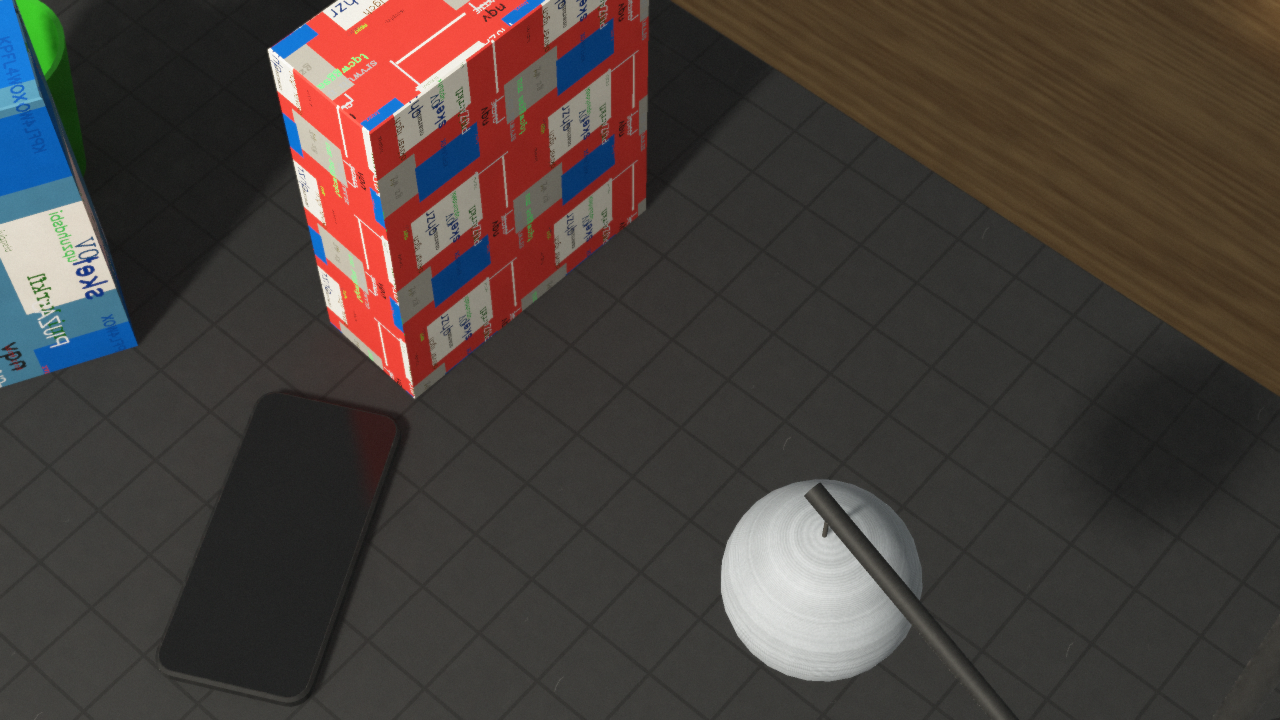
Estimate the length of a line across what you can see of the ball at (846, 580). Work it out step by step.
Real span ≈ 6.5 cm
Edge pixels: (721, 580), (921, 580)
Span in the image = 921 - 721 = 200 px
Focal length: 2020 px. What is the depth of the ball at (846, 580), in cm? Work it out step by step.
Depth = focal length · real span / span in the image = 2020 · 6.5 / 200 = 65.7 cm
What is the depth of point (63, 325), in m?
0.97
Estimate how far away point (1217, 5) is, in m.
2.25
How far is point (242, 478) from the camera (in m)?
0.96
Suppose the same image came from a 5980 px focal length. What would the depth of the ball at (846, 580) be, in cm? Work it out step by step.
Depth = focal length · real span / span in the image = 5980 · 6.5 / 200 = 194.3 cm
